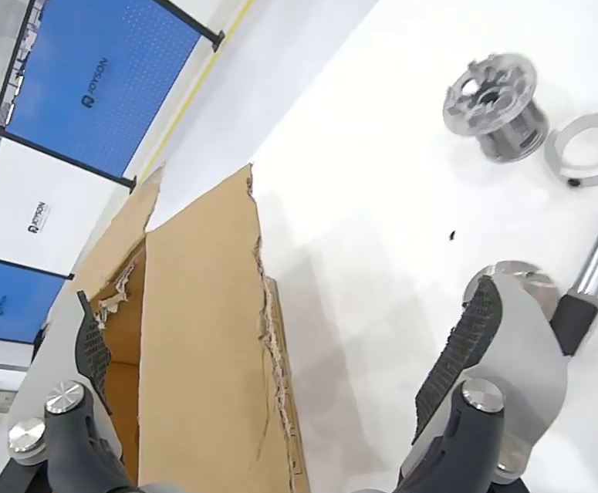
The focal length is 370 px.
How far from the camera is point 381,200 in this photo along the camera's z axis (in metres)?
0.36

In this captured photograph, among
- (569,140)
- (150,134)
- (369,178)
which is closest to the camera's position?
(569,140)

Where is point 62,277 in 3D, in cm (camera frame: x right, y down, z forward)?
(-245.2, 32.0, 361.8)

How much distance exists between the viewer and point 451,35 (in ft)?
1.20

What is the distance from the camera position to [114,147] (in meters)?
2.95

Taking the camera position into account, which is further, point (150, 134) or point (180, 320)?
point (150, 134)

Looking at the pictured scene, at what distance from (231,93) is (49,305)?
3.14 metres

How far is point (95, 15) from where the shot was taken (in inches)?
91.01

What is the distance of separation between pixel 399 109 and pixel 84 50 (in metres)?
2.82

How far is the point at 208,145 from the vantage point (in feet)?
7.65

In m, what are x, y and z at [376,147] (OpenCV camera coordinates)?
(0.075, -0.100, 0.391)

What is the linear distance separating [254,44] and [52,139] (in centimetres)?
173.3

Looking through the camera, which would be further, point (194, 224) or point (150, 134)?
point (150, 134)

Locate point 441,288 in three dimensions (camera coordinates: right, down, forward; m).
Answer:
(0.108, 0.033, 0.292)

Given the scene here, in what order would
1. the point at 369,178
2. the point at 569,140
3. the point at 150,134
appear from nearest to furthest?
1. the point at 569,140
2. the point at 369,178
3. the point at 150,134

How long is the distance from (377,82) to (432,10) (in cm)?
8.7

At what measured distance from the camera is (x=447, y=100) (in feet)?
0.89

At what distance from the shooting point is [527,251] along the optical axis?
0.833ft

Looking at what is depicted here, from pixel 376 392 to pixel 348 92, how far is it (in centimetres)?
33.5

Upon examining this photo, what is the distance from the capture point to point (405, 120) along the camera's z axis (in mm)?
373

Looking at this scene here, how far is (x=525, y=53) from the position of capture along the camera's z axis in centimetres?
30.3

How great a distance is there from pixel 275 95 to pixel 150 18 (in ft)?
4.11

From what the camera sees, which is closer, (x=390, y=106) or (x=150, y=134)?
(x=390, y=106)
